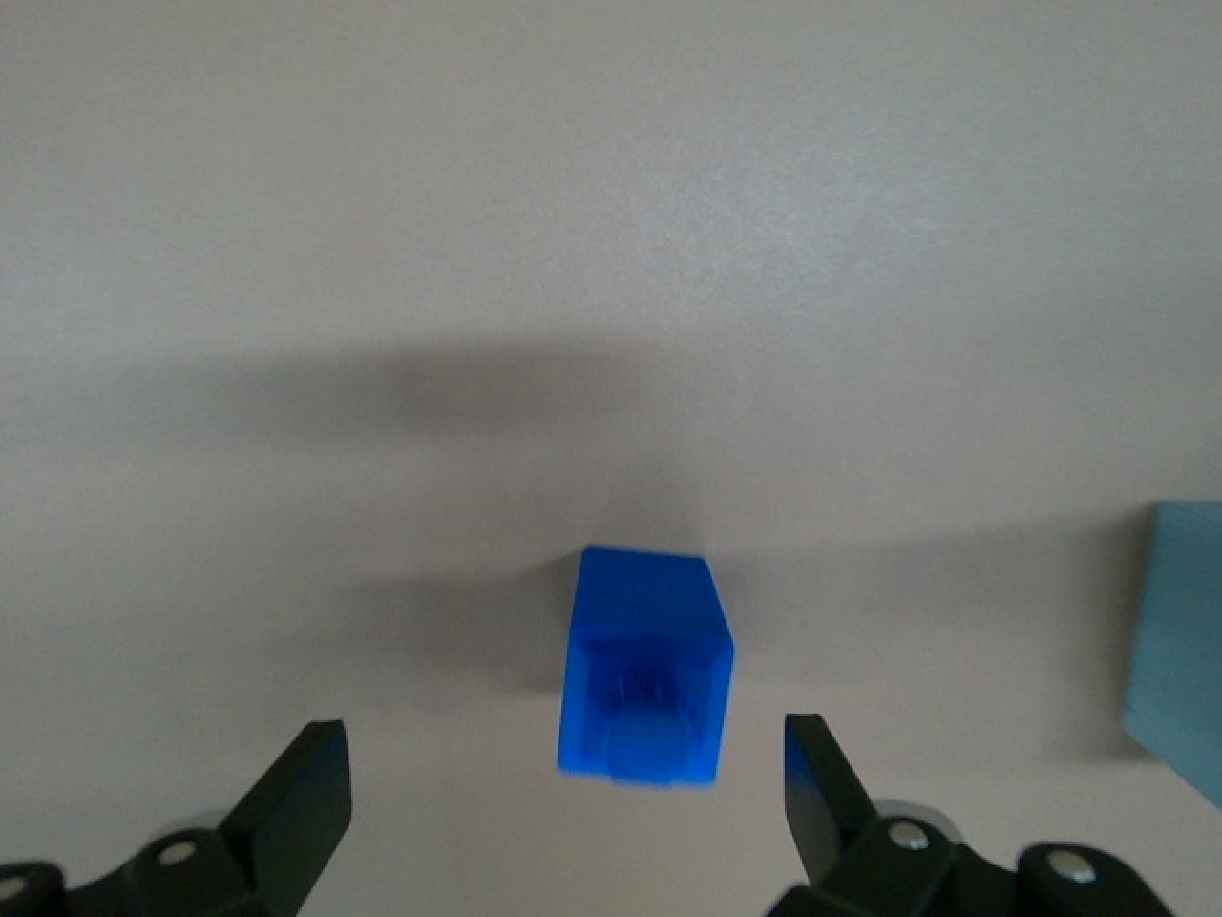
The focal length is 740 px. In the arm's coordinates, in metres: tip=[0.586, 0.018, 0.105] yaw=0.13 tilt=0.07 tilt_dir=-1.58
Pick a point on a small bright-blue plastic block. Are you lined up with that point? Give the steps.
Small bright-blue plastic block: at (652, 648)
Spot straight below the gripper: (585, 623)
Offset right in the picture ≈ 0.017 m
Offset up in the picture ≈ -0.005 m
Picture right, in the arm's axes = (cos(yaw), sin(yaw)) = (cos(0.13), sin(0.13)) = (0.992, 0.130)
Picture up, in the arm's axes = (-sin(yaw), cos(yaw)) = (-0.130, 0.992)
Move = offset right × picture right + offset up × picture up = 0.017 × (0.992, 0.130) + (-0.005) × (-0.130, 0.992) = (0.018, -0.003) m
Target = tip + move = (0.586, 0.018) + (0.018, -0.003) = (0.604, 0.015) m
Distance to move = √(0.018² + (-0.003)²) = 0.018 m
Lined up (within 0.02 m)? 0.018 < 0.02, so yes
